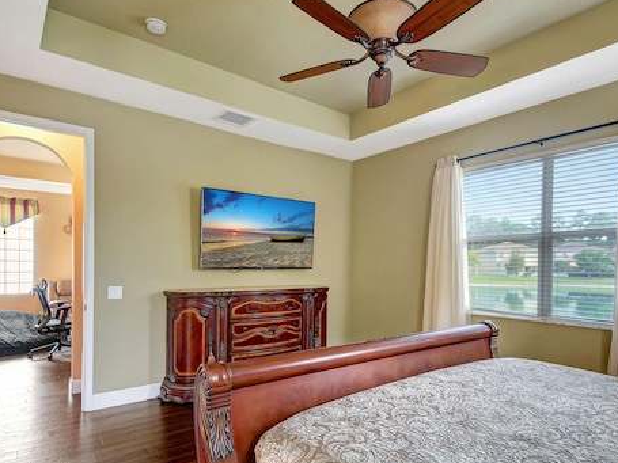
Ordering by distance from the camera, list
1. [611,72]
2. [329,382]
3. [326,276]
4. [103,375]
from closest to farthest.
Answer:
[329,382] → [611,72] → [103,375] → [326,276]

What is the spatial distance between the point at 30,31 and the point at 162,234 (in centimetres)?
185

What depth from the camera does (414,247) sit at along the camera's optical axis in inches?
178

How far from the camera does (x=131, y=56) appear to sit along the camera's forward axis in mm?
3231

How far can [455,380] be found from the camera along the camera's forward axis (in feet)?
6.11

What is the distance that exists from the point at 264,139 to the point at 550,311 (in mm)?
3409

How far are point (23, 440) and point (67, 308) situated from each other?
3236mm

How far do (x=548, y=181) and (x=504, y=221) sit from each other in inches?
20.7

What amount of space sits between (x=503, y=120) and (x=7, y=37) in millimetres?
4021

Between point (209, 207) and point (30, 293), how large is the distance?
5108 millimetres

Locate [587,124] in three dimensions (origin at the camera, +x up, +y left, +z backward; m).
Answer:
(0.88, -2.30, -3.21)

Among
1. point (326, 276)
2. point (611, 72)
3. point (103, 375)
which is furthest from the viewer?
point (326, 276)

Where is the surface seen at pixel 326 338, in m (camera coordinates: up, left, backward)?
(-1.35, -0.23, -4.82)

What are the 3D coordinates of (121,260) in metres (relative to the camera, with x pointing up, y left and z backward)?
(-0.27, 1.73, -3.66)

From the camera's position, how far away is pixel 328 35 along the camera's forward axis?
3.13m

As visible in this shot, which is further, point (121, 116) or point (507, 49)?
point (121, 116)

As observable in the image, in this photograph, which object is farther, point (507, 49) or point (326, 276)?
point (326, 276)

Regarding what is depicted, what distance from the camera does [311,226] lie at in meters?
4.90

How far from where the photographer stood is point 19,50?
2876 mm

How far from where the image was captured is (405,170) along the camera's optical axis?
4.69 metres

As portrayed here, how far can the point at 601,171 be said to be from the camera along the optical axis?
10.3 feet

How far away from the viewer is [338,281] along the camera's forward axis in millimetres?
5250

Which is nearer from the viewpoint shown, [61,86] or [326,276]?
[61,86]
